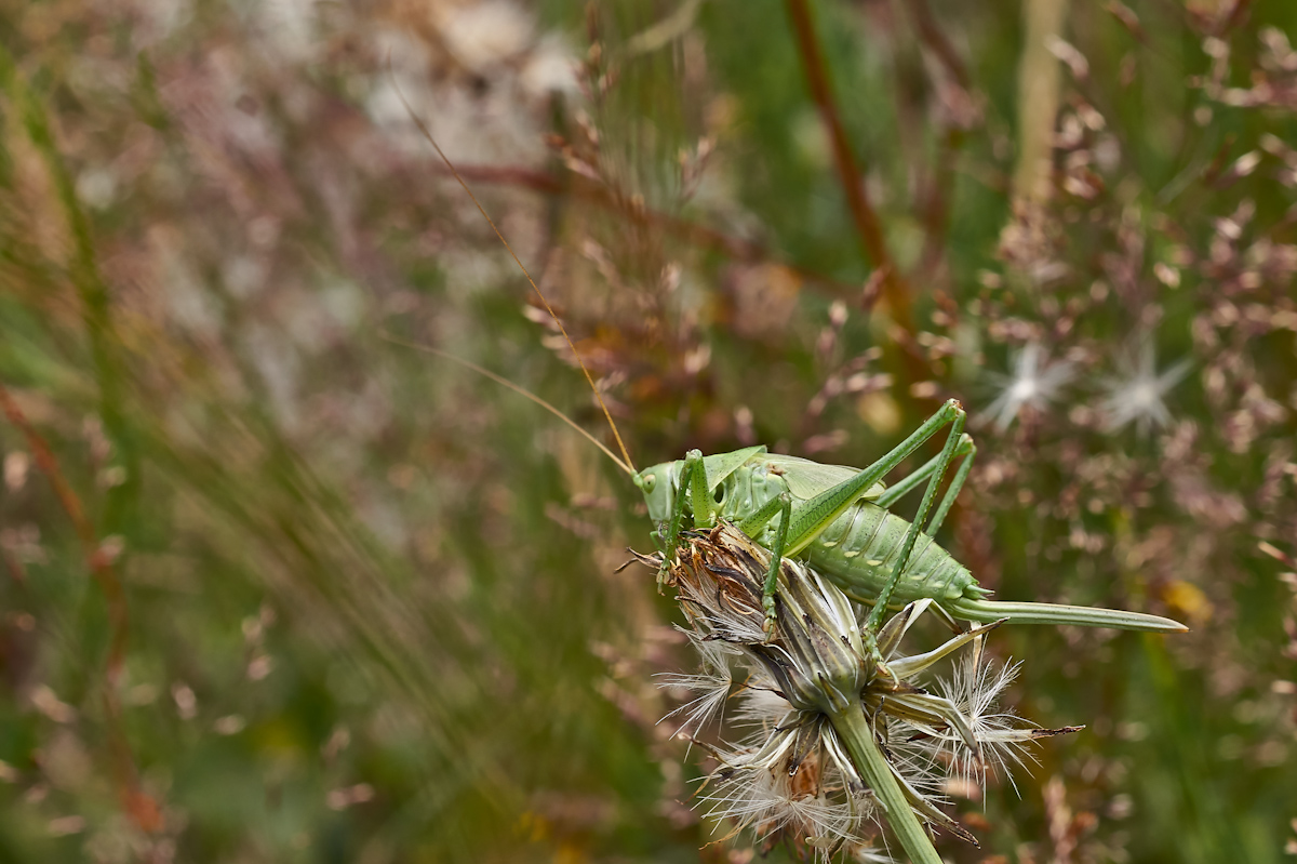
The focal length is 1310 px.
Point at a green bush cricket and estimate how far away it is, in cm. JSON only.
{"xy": [829, 515], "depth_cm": 10.3}
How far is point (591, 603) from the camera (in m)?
0.129
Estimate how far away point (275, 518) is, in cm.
13.4
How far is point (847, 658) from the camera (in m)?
0.085
